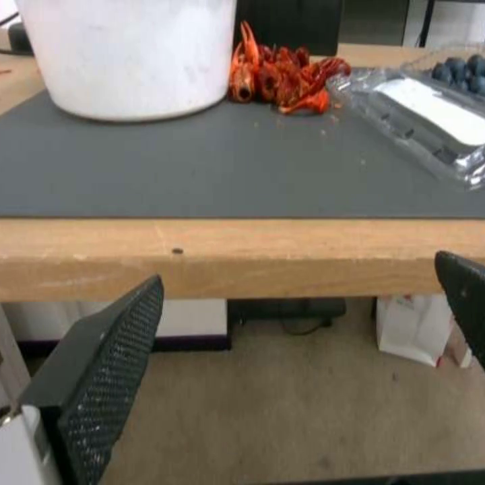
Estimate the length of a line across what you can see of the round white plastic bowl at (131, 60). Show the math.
Actual size ≈ 18.0 cm
Edge pixels: (37, 60), (230, 60)
Size in pixels = 230 - 37 = 193 px
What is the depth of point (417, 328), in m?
1.09
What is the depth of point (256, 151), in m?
0.27
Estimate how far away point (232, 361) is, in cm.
111.7
